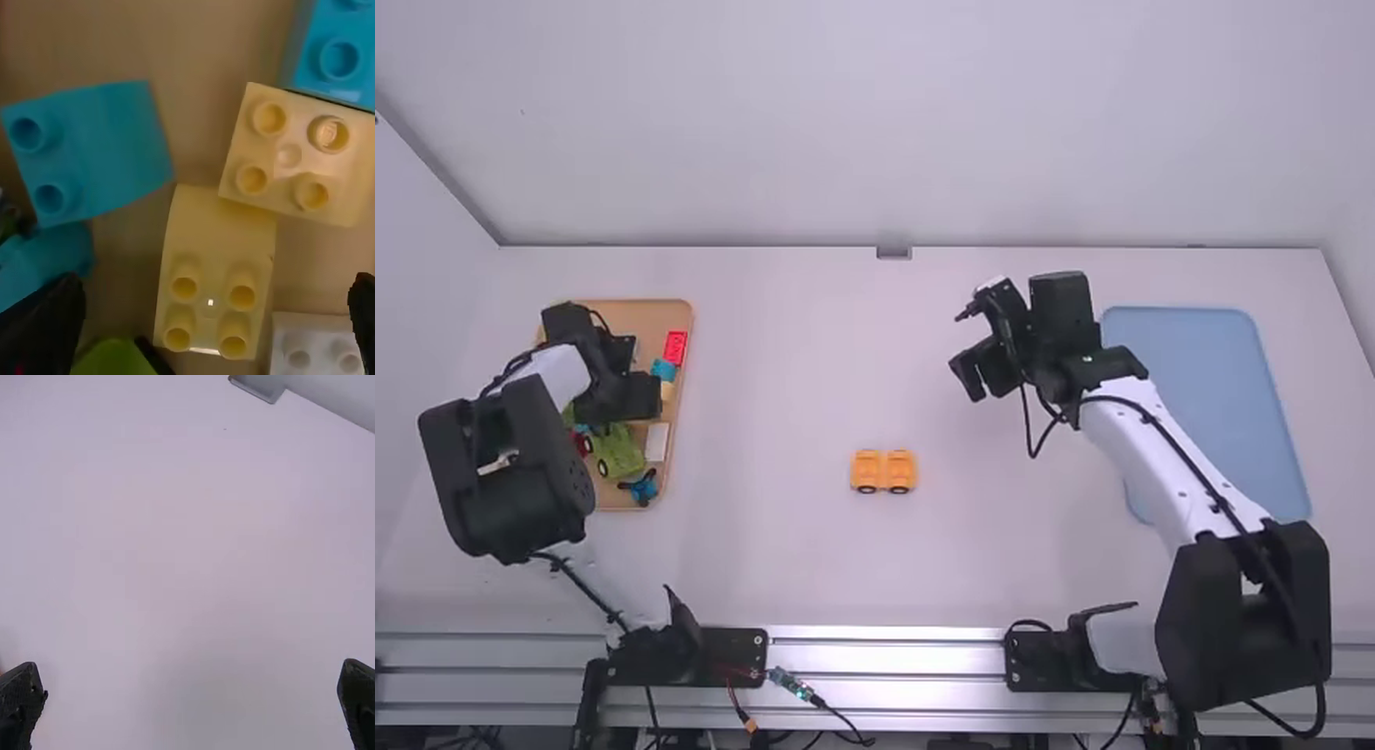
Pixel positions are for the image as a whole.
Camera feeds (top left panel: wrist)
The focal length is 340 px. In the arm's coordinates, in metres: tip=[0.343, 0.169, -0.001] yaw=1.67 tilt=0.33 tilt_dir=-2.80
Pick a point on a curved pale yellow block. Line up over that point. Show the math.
Curved pale yellow block: at (217, 271)
Going straight down, the gripper lands at: (214, 283)
Offset right in the image ≈ 0.000 m
Offset up in the image ≈ 0.004 m
Image right, in the arm's axes = (cos(yaw), sin(yaw)) = (cos(1.67), sin(1.67)) = (-0.099, 0.995)
Image up, in the arm's axes = (-sin(yaw), cos(yaw)) = (-0.995, -0.099)
Move = offset right × image right + offset up × image up = 0.000 × (-0.099, 0.995) + 0.004 × (-0.995, -0.099) = (-0.004, 0.000) m
New position = tip + move = (0.343, 0.169) + (-0.004, 0.000) = (0.339, 0.169) m
Distance to move = √((-0.004)² + 0.000²) = 0.004 m
Already lined up (within 0.02 m)? 0.004 < 0.02, so yes
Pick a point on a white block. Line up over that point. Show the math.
White block: at (313, 344)
Going straight down, the gripper lands at: (214, 283)
Offset right in the image ≈ 0.032 m
Offset up in the image ≈ -0.025 m
Image right, in the arm's axes = (cos(yaw), sin(yaw)) = (cos(1.67), sin(1.67)) = (-0.099, 0.995)
Image up, in the arm's axes = (-sin(yaw), cos(yaw)) = (-0.995, -0.099)
Move = offset right × image right + offset up × image up = 0.032 × (-0.099, 0.995) + (-0.025) × (-0.995, -0.099) = (0.022, 0.034) m
New position = tip + move = (0.343, 0.169) + (0.022, 0.034) = (0.365, 0.203) m
Distance to move = √(0.022² + 0.034²) = 0.040 m
Already lined up (within 0.02 m)? 0.040 ≥ 0.02, so no
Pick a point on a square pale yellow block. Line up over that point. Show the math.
Square pale yellow block: at (296, 152)
Going straight down, the gripper lands at: (214, 283)
Offset right in the image ≈ 0.022 m
Offset up in the image ≈ 0.039 m
Image right, in the arm's axes = (cos(yaw), sin(yaw)) = (cos(1.67), sin(1.67)) = (-0.099, 0.995)
Image up, in the arm's axes = (-sin(yaw), cos(yaw)) = (-0.995, -0.099)
Move = offset right × image right + offset up × image up = 0.022 × (-0.099, 0.995) + 0.039 × (-0.995, -0.099) = (-0.041, 0.018) m
New position = tip + move = (0.343, 0.169) + (-0.041, 0.018) = (0.302, 0.187) m
Distance to move = √((-0.041)² + 0.018²) = 0.045 m
Already lined up (within 0.02 m)? 0.045 ≥ 0.02, so no
